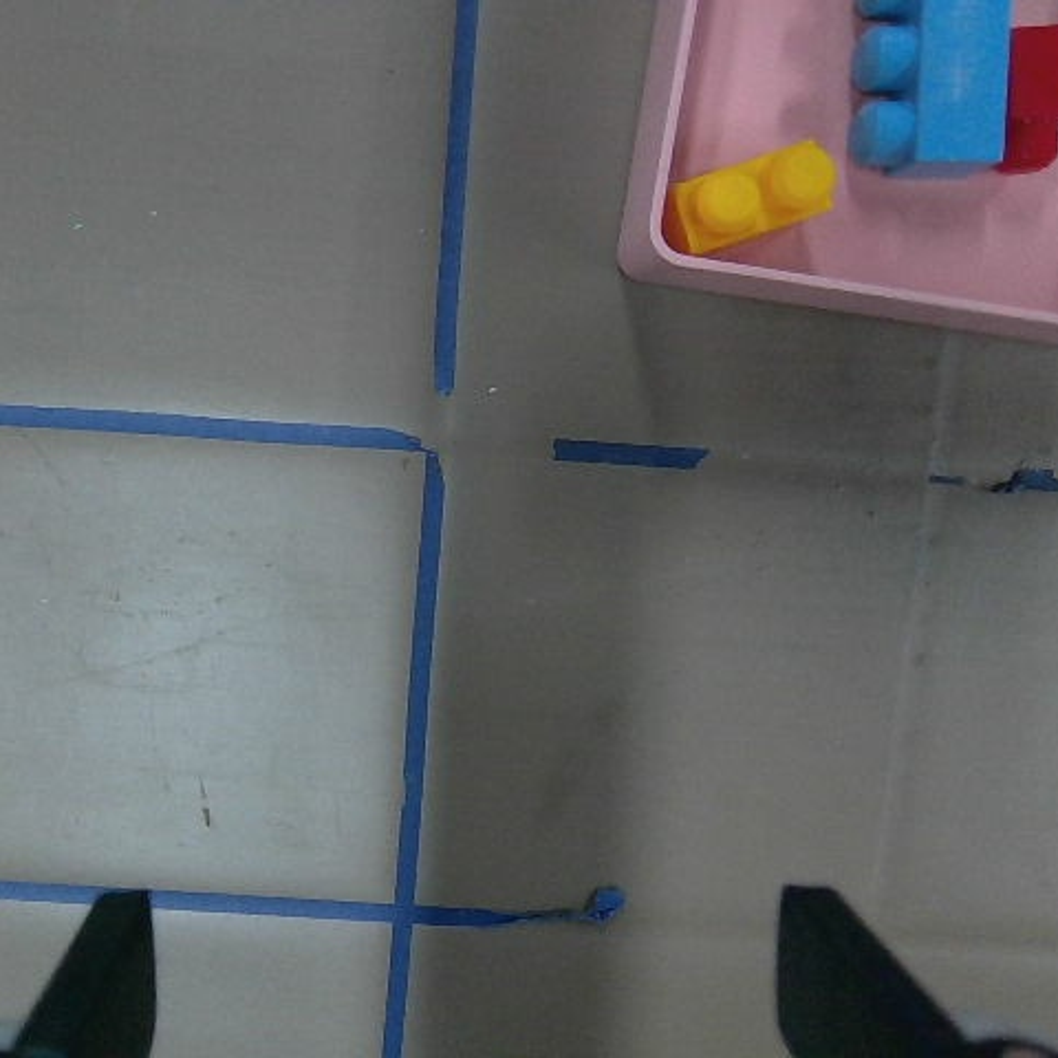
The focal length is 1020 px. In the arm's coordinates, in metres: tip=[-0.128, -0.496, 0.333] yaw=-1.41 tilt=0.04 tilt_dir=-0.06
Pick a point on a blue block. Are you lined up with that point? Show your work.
Blue block: pixel (931, 56)
Going straight down, the gripper lands at: (416, 599)
Error right in the picture ≈ 0.223 m
Error up in the picture ≈ 0.237 m
Picture right, in the arm's axes = (cos(yaw), sin(yaw)) = (cos(-1.41), sin(-1.41)) = (0.160, -0.987)
Picture up, in the arm's axes = (-sin(yaw), cos(yaw)) = (0.987, 0.160)
Move = error right × picture right + error up × picture up = 0.223 × (0.160, -0.987) + 0.237 × (0.987, 0.160) = (0.270, -0.182) m
New position = tip + move = (-0.128, -0.496) + (0.270, -0.182) = (0.142, -0.678) m
Length of the move = √(0.270² + (-0.182)²) = 0.326 m
Lined up (within 0.02 m)? 0.326 ≥ 0.02, so no
